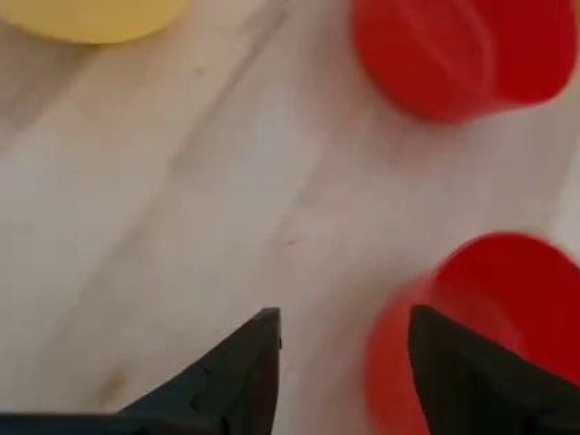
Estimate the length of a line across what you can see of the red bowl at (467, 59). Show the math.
Physical size ≈ 10.6 cm
Edges: (362, 61), (576, 61)
Size in pixels = 576 - 362 = 214 px
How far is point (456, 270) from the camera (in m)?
0.200
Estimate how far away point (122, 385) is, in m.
0.149
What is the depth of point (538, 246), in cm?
18.6
